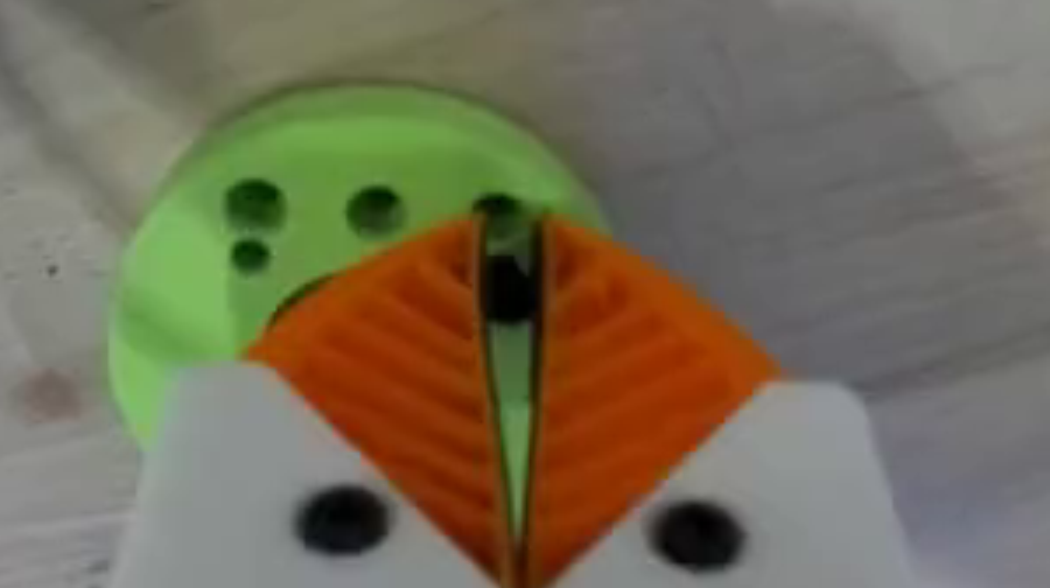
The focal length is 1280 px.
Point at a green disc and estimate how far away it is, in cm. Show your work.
Pixel: (316, 232)
Edge pixels: (105, 319), (519, 123)
Apparent size = sqrt((519 - 105)^2 + (319 - 123)^2) = 458 px
Physical size: about 7.5 cm
Distance = focal length * physical size / apparent size = 1280 * 7.5 / 458 = 21.0 cm
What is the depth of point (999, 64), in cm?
21.5
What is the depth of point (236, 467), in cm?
10.5
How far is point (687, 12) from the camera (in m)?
0.210
